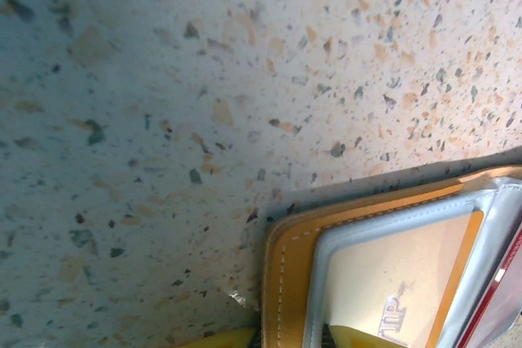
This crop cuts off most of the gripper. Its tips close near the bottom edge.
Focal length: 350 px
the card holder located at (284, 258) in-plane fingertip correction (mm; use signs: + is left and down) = (1, -31)
